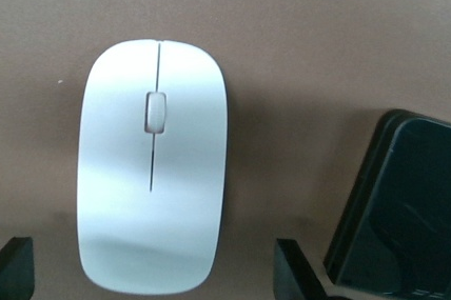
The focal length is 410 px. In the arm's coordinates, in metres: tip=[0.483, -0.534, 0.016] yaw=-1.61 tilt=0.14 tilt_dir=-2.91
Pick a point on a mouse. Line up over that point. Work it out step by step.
Mouse: pixel (153, 164)
Where the gripper would land: (154, 246)
Error right in the image: about 0.001 m
Error up in the image: about 0.035 m
Image right, in the arm's axes = (cos(yaw), sin(yaw)) = (cos(-1.61), sin(-1.61)) = (-0.039, -0.999)
Image up, in the arm's axes = (-sin(yaw), cos(yaw)) = (0.999, -0.039)
Move = error right * image right + error up * image up = 0.001 * (-0.039, -0.999) + 0.035 * (0.999, -0.039) = (0.035, -0.002) m
Goal = tip + move = (0.483, -0.534) + (0.035, -0.002) = (0.518, -0.536) m
Length of the move = sqrt(0.035^2 + (-0.002)^2) = 0.035 m
Lined up before the move (within 0.02 m)? 0.035 >= 0.02, so no
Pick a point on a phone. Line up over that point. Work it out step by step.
Phone: pixel (416, 215)
Where the gripper would land: (154, 246)
Error right in the image: about 0.112 m
Error up in the image: about 0.005 m
Image right, in the arm's axes = (cos(yaw), sin(yaw)) = (cos(-1.61), sin(-1.61)) = (-0.039, -0.999)
Image up, in the arm's axes = (-sin(yaw), cos(yaw)) = (0.999, -0.039)
Move = error right * image right + error up * image up = 0.112 * (-0.039, -0.999) + 0.005 * (0.999, -0.039) = (0.001, -0.112) m
Goal = tip + move = (0.483, -0.534) + (0.001, -0.112) = (0.484, -0.646) m
Length of the move = sqrt(0.001^2 + (-0.112)^2) = 0.112 m
Lined up before the move (within 0.02 m)? 0.112 >= 0.02, so no
